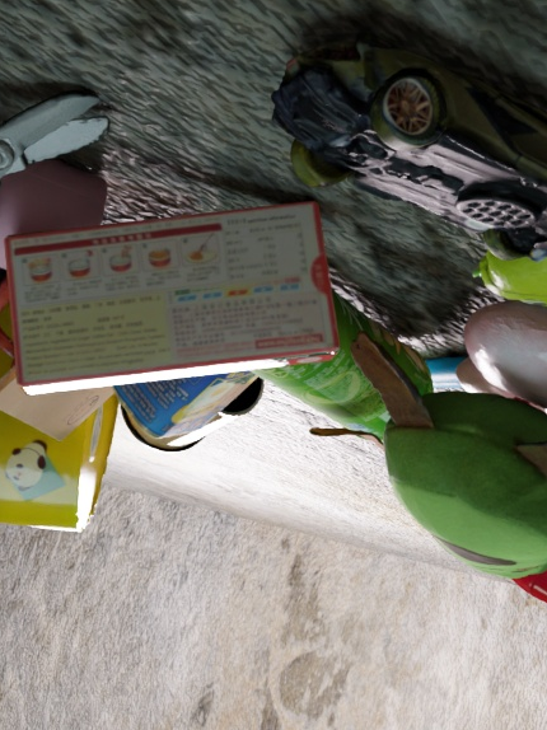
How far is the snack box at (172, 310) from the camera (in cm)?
57.3
